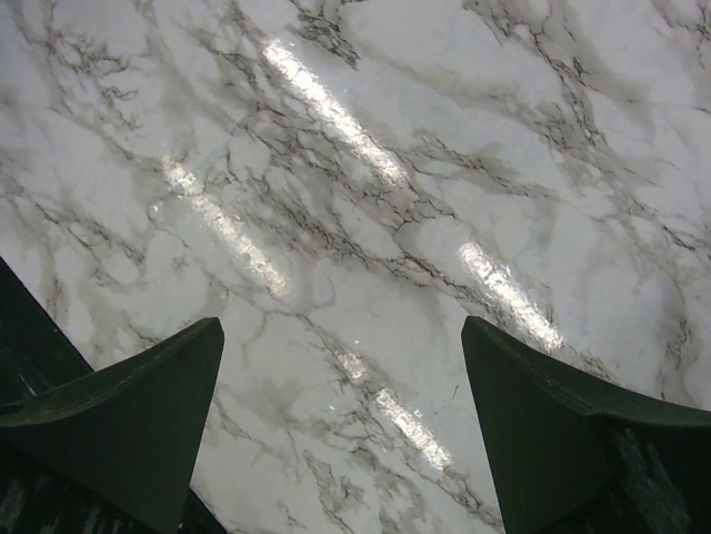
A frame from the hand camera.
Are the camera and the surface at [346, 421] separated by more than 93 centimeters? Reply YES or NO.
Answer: NO
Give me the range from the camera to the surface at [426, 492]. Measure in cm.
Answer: That's 38.2 centimeters.
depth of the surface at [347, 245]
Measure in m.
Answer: Maybe 0.379 meters.
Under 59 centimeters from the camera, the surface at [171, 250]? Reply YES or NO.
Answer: YES
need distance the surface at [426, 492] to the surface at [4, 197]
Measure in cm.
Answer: Around 49.1 centimeters, point to point.
